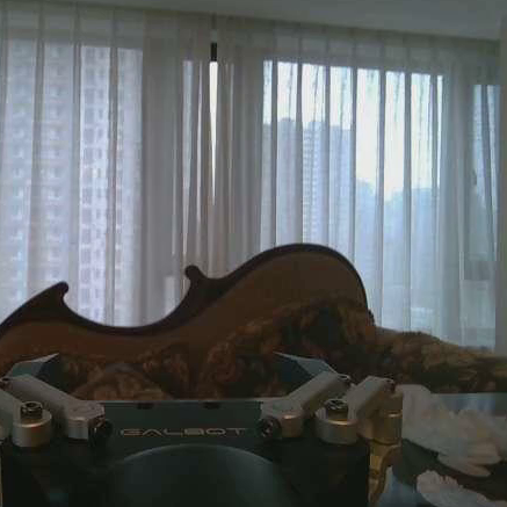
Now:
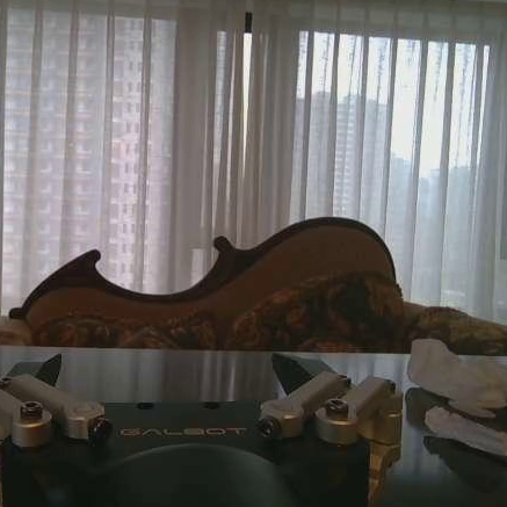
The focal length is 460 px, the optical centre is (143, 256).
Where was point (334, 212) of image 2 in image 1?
[304, 238]
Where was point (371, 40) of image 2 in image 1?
[333, 69]
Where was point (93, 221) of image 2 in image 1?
[65, 246]
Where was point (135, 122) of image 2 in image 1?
[105, 148]
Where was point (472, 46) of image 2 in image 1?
[427, 76]
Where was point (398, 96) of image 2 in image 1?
[360, 123]
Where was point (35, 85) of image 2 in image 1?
[3, 112]
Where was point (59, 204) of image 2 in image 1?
[29, 230]
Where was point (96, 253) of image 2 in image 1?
[64, 285]
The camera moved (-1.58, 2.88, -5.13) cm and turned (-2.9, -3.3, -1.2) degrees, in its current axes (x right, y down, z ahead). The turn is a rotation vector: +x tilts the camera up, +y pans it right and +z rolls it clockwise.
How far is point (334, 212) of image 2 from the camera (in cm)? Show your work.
Same point in image 1: (304, 238)
Lens distortion: small
Without the rotation = (304, 238) rotated by (2.9, 3.3, 1.2) degrees = (336, 218)
Shift in y = 218 - 212 = 6 px, too small to triangulate
Depth ~ 260.3 cm
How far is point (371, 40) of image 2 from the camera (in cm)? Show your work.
Same point in image 1: (333, 69)
Lens distortion: small
Without the rotation = (333, 69) rotated by (2.9, 3.3, 1.2) degrees = (374, 40)
Shift in x = 374 - 371 = 3 px, too small to triangulate
Depth ~ 260.2 cm
